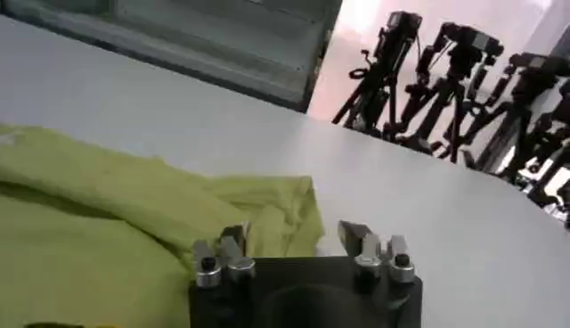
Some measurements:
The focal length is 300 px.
The z-distance from the camera to point x=201, y=18 is 1246 millimeters.
The vector from point x=493, y=32 to point x=418, y=239 has a length of 1509 millimeters.
Of point x=248, y=119 and point x=201, y=28, the one in front from the camera's view is point x=248, y=119.
Point x=201, y=18 and point x=440, y=251 sit about 1308 millimeters from each other.
As for point x=546, y=179 and point x=440, y=251, the farther away is point x=546, y=179.
Measured point to point, point x=546, y=179 and point x=248, y=119 are 1298 millimeters apart.
Point x=418, y=239 has a depth from the camera of 296 millimeters.
In camera coordinates, point x=493, y=32 has a depth of 1349 millimeters.
